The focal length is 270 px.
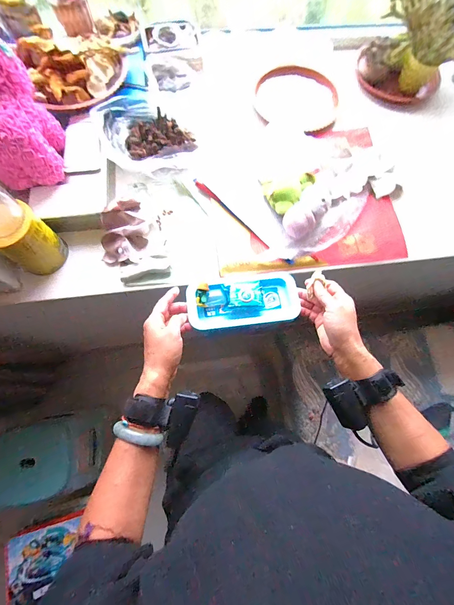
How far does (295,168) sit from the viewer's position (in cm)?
63.9

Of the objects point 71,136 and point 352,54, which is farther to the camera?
point 352,54

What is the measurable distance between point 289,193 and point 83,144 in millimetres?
472

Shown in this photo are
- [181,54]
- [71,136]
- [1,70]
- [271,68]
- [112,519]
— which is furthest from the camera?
[271,68]

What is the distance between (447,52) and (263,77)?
0.454 meters

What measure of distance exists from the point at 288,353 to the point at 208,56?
0.938 metres

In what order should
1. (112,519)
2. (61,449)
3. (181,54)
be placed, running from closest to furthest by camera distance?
(112,519) < (181,54) < (61,449)

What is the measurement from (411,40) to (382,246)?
57.2 centimetres

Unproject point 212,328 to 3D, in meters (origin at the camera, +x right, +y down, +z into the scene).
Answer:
(-0.023, 0.041, 0.433)

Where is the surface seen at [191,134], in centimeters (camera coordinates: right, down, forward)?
(-8.8, -41.9, 68.1)

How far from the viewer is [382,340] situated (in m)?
1.047

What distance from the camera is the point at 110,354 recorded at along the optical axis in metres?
1.137

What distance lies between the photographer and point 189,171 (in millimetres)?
666

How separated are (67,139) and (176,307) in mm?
484

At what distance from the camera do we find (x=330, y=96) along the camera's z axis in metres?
0.758

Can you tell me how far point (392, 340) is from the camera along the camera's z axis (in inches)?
41.15

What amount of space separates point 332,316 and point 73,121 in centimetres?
68.1

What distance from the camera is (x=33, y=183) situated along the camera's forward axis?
1.858 ft

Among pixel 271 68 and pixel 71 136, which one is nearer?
pixel 71 136

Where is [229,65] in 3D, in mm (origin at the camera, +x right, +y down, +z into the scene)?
(6, -653, 752)

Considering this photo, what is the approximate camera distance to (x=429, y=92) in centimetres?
81.0

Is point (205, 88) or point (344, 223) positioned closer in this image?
point (344, 223)

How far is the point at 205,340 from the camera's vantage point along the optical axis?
1.239 m
